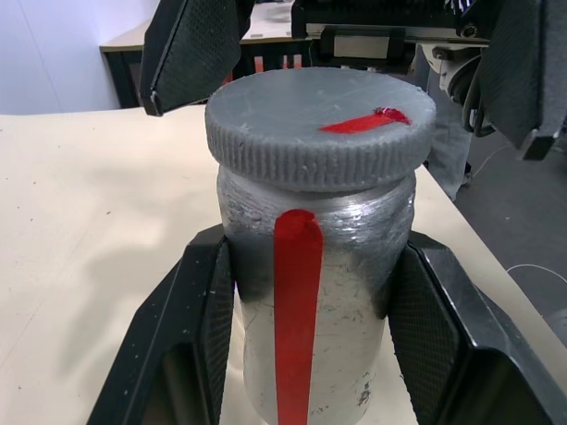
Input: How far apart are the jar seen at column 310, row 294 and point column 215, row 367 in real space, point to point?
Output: About 23mm
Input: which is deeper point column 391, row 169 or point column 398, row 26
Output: Point column 398, row 26
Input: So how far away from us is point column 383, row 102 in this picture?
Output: About 73mm
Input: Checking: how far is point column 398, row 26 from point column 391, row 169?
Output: About 74mm
